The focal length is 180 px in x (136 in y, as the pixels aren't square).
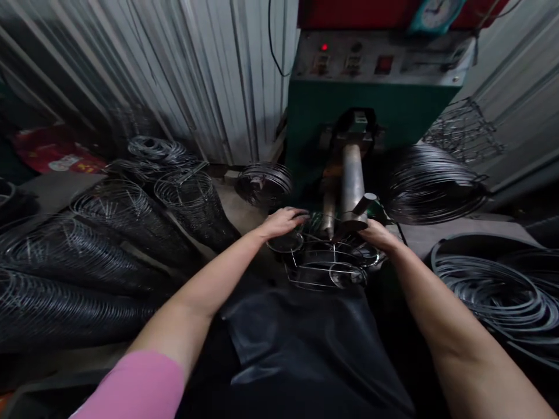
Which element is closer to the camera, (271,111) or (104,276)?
(104,276)

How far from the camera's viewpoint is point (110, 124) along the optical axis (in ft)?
3.71

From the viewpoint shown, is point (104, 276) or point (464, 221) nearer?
point (104, 276)

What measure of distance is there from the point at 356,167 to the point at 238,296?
47.8 cm

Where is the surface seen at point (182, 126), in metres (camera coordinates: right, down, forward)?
(-0.625, -0.708, 1.186)

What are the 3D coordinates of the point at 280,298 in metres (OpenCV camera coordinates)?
(0.001, 0.302, 0.460)

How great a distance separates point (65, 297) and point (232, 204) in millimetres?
984

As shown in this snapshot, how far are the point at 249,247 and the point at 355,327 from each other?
0.35 meters

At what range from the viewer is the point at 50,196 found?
37.06 inches

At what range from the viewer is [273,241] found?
0.96 meters

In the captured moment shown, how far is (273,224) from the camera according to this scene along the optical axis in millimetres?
367

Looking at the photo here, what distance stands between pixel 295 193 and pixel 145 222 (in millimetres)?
574

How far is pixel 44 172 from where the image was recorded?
1024 millimetres

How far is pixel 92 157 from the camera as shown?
1.21 meters

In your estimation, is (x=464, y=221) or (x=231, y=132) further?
(x=231, y=132)

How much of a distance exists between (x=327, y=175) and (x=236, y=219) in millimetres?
951

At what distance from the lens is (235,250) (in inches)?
12.56

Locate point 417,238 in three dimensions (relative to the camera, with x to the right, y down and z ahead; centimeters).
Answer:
(47.7, 13.5, 65.0)

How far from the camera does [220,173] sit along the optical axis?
1.51 meters

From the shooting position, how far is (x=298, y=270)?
100.4 cm

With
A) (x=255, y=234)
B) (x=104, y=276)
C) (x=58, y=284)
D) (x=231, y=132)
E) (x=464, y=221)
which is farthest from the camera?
(x=231, y=132)

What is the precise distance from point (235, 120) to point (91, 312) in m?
1.28

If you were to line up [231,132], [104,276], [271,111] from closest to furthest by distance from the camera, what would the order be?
[104,276] → [271,111] → [231,132]
